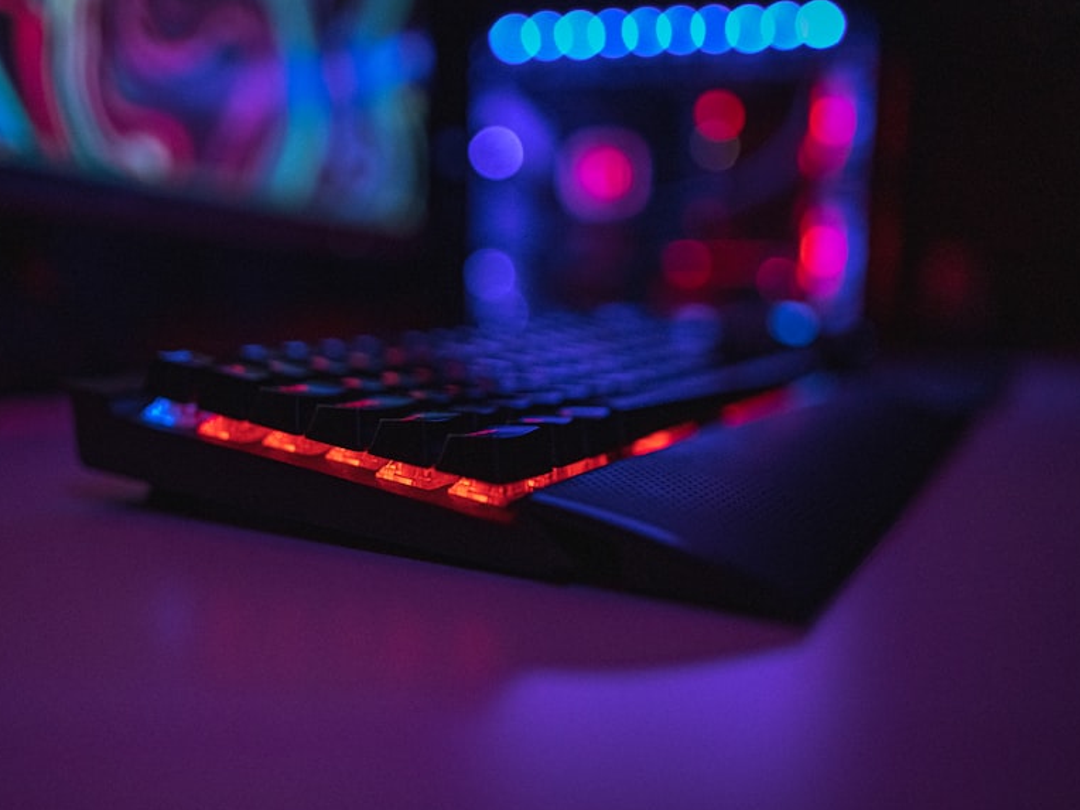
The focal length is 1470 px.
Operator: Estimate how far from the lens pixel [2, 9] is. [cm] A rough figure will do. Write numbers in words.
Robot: fifty-three centimetres
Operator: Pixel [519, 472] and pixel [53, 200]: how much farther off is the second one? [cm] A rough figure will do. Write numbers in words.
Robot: fourteen centimetres
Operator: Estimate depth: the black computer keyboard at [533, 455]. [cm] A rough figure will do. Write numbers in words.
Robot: thirty-eight centimetres
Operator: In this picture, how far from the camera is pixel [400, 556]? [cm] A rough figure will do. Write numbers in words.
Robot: thirty-nine centimetres
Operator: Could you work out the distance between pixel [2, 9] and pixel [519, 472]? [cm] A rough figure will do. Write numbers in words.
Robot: twenty-nine centimetres
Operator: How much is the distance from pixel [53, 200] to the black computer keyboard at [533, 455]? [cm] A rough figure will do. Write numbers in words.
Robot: twenty-three centimetres
